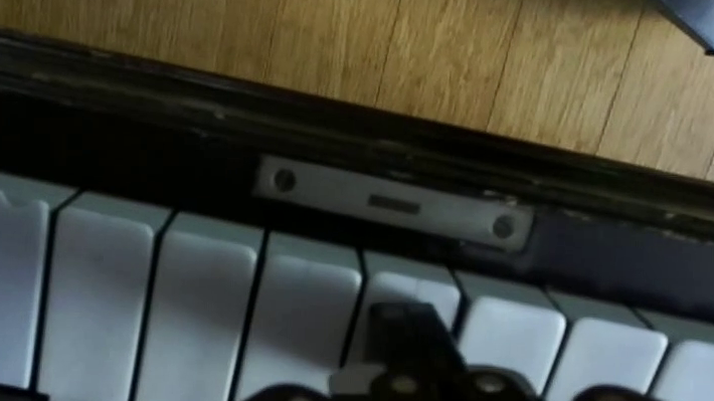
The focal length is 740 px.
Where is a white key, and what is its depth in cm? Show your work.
Location: (105, 228)
Endpoints: (41, 352), (133, 372)
Size in the image = √((133 − 41)² + (372 − 352)²) = 94 px
True size ≈ 2.2 cm
Distance = focal length × true size / size in the image = 740 × 2.2 / 94 = 17.3 cm
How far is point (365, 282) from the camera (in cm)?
16.8
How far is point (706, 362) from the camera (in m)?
0.17
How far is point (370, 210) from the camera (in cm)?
18.0
